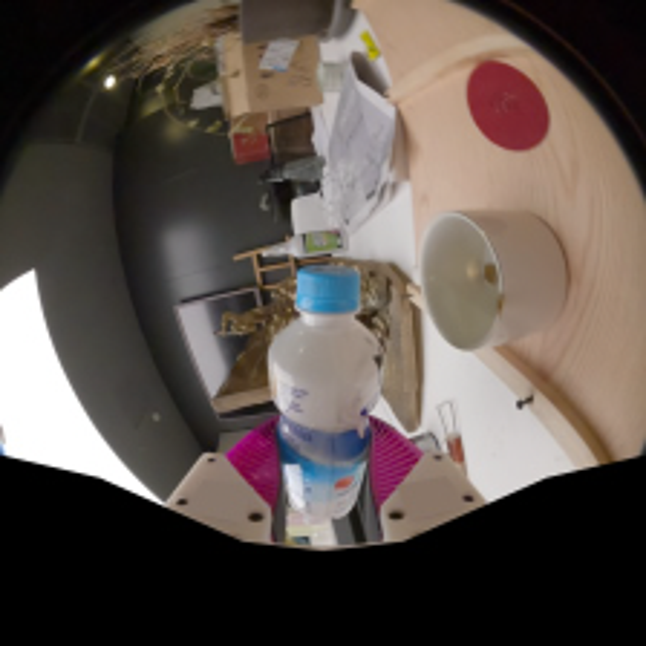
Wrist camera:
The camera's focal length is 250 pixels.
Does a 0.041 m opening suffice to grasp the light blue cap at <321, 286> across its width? yes
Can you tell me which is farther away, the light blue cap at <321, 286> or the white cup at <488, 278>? the white cup
